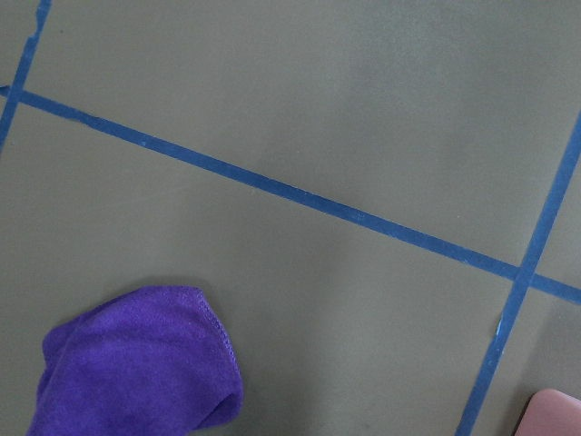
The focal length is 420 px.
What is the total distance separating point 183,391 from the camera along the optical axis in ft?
0.945

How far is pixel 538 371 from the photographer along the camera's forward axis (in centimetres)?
28.6

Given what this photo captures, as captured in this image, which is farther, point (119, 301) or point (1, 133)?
point (1, 133)

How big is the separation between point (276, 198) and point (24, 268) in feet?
0.671

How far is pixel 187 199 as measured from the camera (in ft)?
1.019

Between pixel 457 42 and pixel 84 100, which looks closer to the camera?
pixel 457 42

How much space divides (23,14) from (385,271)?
33.8cm

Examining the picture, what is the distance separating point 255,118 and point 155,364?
18.6cm

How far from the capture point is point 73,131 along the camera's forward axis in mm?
319

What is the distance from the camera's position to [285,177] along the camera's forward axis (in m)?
0.303

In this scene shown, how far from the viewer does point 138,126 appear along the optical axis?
31.4cm

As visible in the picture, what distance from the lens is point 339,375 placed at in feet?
0.984

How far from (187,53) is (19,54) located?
0.135 m

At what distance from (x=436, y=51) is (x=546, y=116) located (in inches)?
3.42

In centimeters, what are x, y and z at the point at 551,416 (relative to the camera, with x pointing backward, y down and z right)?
(-25.5, 12.2, 15.9)

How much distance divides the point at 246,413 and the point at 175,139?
20.9 cm

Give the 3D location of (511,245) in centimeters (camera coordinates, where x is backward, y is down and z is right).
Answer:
(-28.7, 2.0, 15.0)

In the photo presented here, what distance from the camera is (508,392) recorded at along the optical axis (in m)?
0.288

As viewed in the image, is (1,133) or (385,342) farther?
(1,133)

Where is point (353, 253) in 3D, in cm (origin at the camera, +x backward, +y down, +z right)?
(-29.8, 2.6, 4.4)

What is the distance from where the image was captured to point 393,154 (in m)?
0.295
